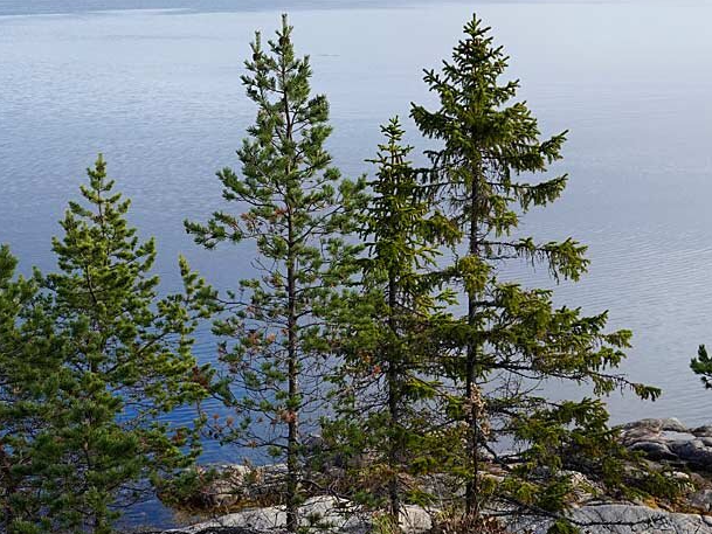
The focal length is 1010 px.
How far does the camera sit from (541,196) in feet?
57.3

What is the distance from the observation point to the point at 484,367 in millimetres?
18003

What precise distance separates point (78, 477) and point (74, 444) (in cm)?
132

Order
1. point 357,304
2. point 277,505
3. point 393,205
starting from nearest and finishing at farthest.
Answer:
1. point 393,205
2. point 357,304
3. point 277,505

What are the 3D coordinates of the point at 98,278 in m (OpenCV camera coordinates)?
(-5.77, 0.26, 22.89)

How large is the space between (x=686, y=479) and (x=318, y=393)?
1143 centimetres

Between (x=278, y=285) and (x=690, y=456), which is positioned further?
(x=690, y=456)

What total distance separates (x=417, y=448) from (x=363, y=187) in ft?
21.8

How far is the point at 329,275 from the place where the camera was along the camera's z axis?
22.2 metres

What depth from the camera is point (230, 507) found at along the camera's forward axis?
97.8 ft

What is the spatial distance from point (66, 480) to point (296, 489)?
199 inches

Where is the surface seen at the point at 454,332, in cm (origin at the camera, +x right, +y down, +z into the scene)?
(169, 112, 1736)

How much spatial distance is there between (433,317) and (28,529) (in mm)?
10034

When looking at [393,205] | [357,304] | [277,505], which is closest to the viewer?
[393,205]

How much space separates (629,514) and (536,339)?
9.05 meters

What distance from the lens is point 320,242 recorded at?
2272 centimetres

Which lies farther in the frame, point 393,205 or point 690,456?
point 690,456

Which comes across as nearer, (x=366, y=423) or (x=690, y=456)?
(x=366, y=423)

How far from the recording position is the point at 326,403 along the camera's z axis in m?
24.8

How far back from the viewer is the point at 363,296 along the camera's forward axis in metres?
21.2

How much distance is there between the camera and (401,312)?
59.0 feet

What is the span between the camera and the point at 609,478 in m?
17.8

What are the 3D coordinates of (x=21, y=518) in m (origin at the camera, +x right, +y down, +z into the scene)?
(-7.14, 5.38, 21.91)
